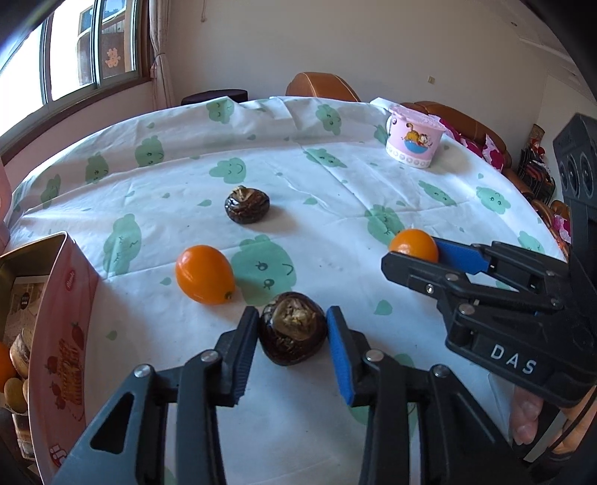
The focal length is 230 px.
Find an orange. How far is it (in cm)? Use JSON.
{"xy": [204, 271], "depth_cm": 12.1}
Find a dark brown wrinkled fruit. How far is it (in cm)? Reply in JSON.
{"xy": [293, 327], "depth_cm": 10.7}
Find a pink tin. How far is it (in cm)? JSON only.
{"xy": [413, 133], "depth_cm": 27.7}
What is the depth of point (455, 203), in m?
0.257
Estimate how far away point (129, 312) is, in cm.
12.1
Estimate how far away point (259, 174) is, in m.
0.243
